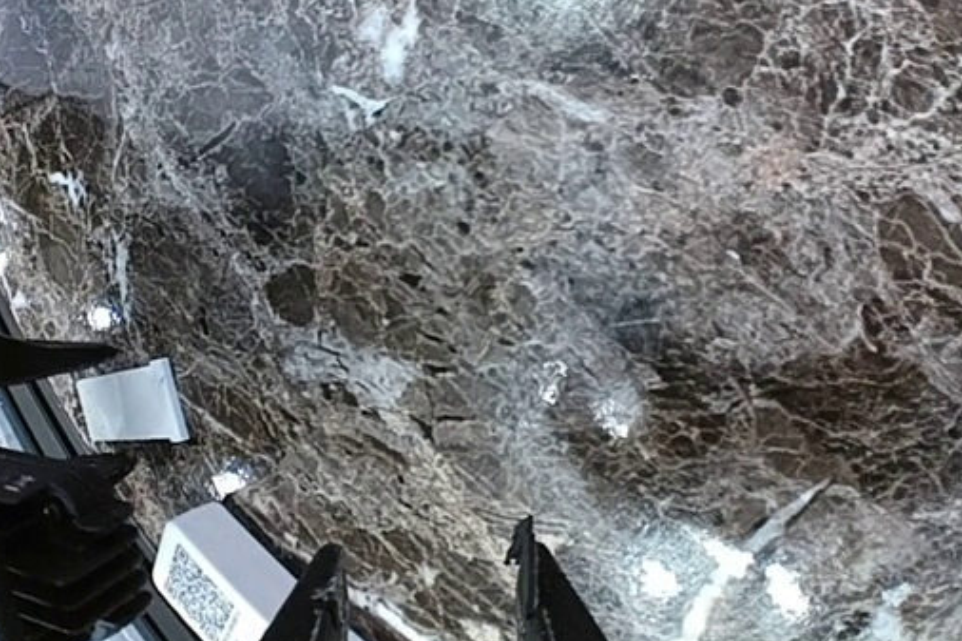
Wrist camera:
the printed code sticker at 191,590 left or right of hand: Left.
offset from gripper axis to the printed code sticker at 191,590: 70 mm left, 75 mm down.
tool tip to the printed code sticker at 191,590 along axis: 41 mm.
